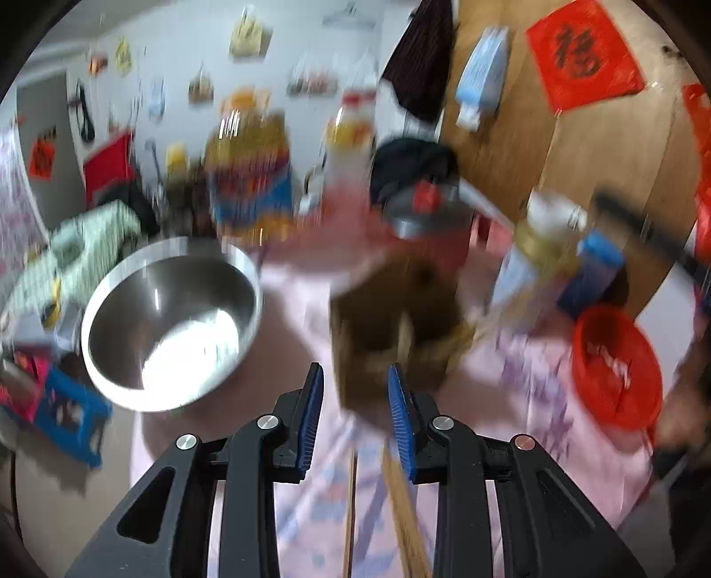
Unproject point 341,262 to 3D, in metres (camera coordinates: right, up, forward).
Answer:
(-0.031, 0.079, 0.539)

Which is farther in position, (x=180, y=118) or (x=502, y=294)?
(x=180, y=118)

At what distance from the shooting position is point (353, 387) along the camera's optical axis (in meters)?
0.286

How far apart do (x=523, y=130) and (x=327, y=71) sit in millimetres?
1860

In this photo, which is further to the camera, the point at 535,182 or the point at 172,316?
the point at 535,182

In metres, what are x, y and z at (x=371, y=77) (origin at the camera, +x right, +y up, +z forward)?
(0.121, 1.850, 1.680)

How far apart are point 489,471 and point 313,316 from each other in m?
0.396

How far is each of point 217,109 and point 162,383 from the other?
7.872 ft

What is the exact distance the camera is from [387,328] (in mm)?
290

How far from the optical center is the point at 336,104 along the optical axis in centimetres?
190.1

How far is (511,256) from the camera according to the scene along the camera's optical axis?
1.268 ft

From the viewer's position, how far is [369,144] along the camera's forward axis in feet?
1.386

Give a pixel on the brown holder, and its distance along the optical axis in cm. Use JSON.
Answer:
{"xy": [391, 329], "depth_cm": 29.0}

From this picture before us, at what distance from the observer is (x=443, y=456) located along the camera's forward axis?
0.230 ft

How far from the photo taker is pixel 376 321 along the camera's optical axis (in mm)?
286

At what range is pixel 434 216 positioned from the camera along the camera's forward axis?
423 mm

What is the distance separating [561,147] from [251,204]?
75.5 cm
